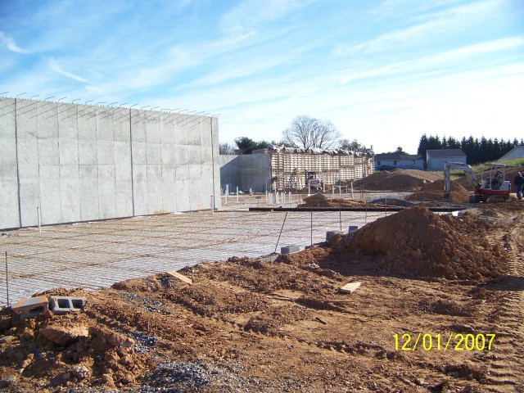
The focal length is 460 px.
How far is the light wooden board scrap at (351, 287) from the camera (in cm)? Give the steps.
Endpoints: (339, 291), (361, 282)
Physical size ≈ 39.5 cm
Size in the image = √((361 − 339)² + (291 − 282)²) = 24 px
Distance = focal length × physical size / size in the image = 460 × 39.5 / 24 = 757.1 cm
